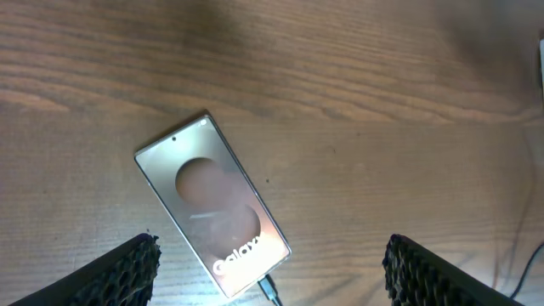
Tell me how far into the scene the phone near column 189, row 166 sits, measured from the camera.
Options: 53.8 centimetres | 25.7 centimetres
25.7 centimetres
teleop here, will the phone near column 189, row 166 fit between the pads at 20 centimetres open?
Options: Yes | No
Yes
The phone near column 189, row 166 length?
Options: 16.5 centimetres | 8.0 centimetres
16.5 centimetres
